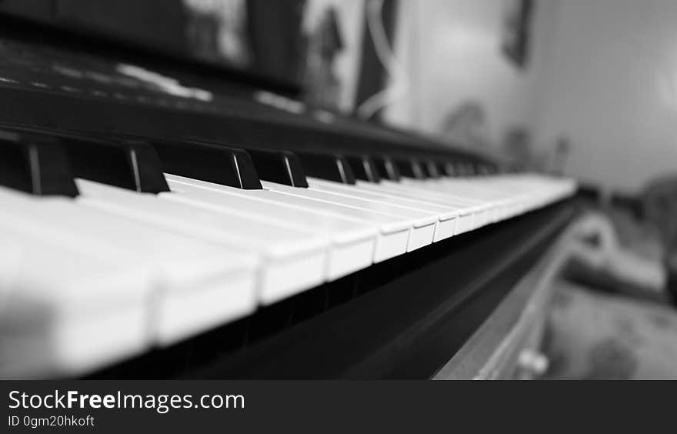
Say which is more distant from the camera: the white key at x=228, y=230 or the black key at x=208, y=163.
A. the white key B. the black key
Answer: B. the black key
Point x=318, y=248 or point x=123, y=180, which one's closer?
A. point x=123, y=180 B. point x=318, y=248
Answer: B. point x=318, y=248
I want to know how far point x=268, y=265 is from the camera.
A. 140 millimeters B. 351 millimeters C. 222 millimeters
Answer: C. 222 millimeters
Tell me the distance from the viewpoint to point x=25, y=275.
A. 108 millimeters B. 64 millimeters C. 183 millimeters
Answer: C. 183 millimeters
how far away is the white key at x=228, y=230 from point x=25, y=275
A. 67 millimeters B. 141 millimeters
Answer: A. 67 millimeters
